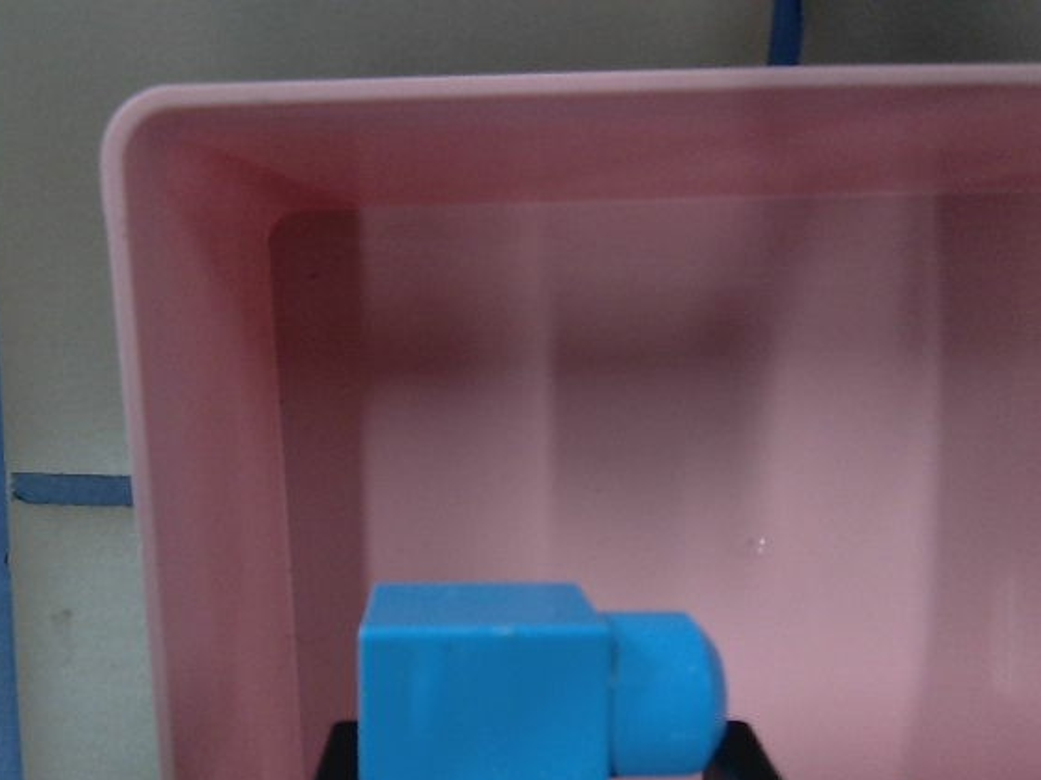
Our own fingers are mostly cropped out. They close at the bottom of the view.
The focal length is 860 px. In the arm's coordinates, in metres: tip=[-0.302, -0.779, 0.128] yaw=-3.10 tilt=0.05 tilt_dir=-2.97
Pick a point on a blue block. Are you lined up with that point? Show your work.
Blue block: pixel (484, 680)
Where the gripper would land: (549, 756)
Offset right in the image ≈ -0.013 m
Offset up in the image ≈ 0.027 m
Image right, in the arm's axes = (cos(yaw), sin(yaw)) = (cos(-3.10), sin(-3.10)) = (-0.999, -0.042)
Image up, in the arm's axes = (-sin(yaw), cos(yaw)) = (0.042, -0.999)
Move = offset right × image right + offset up × image up = -0.013 × (-0.999, -0.042) + 0.027 × (0.042, -0.999) = (0.014, -0.026) m
Goal = tip + move = (-0.302, -0.779) + (0.014, -0.026) = (-0.288, -0.805) m
Length of the move = √(0.014² + (-0.026)²) = 0.030 m
Lined up (within 0.02 m)? 0.030 ≥ 0.02, so no
